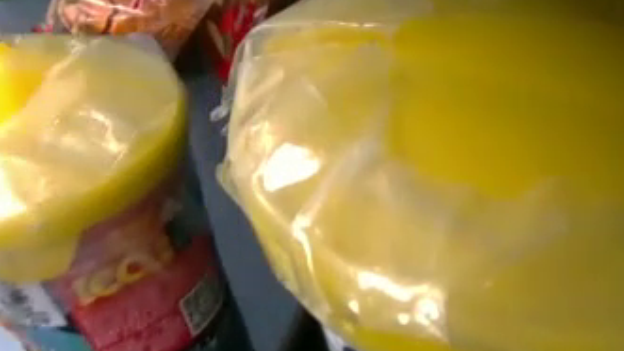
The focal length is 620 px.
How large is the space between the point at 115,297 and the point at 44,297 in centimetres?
1.5

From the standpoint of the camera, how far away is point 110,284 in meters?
0.154

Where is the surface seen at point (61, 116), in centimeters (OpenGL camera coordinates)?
(-5.5, 1.3, -15.1)

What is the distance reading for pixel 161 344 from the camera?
6.68 inches

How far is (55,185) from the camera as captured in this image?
138 millimetres

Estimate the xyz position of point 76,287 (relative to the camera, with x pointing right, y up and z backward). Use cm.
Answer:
(-5.3, -2.6, -15.0)

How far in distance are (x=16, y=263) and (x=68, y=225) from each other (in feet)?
0.046

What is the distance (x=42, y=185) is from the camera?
0.452 ft

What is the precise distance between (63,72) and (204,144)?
1.079 ft

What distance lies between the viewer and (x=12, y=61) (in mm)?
165

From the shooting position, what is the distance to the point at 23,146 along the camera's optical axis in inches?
5.70

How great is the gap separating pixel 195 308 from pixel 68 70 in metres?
0.068

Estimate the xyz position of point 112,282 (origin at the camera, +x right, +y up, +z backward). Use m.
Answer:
(-0.046, -0.025, -0.154)

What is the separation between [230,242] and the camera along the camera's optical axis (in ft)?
1.339

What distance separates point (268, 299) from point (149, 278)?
0.700 ft

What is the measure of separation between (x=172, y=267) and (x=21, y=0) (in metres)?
0.636

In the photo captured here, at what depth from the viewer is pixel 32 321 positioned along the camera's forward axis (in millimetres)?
155

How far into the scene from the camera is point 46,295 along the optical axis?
149 mm
